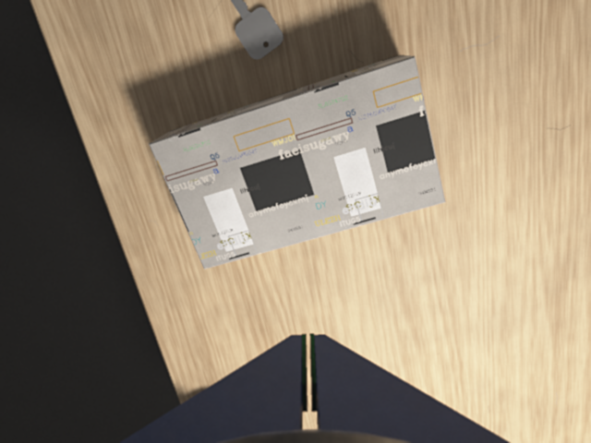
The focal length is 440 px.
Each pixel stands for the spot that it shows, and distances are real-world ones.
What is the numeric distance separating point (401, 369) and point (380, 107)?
9.67 inches

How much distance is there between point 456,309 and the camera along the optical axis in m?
0.372

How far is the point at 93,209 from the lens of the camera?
1366 mm

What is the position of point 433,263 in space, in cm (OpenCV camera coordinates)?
(11.2, 3.4, 35.7)

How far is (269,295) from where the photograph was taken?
0.374 m

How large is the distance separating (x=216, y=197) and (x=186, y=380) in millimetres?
209

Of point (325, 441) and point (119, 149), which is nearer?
point (325, 441)

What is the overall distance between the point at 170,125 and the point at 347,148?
136 mm

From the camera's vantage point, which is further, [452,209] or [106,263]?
[106,263]

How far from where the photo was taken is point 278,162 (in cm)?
28.2

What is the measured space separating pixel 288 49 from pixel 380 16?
65mm

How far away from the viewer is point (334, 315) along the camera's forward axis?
379 millimetres

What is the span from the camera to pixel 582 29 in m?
0.291

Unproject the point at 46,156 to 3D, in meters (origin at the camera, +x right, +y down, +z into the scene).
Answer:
(-0.742, -0.194, 1.308)

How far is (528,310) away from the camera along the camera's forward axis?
0.370 metres

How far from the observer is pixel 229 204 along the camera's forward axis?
29.3cm
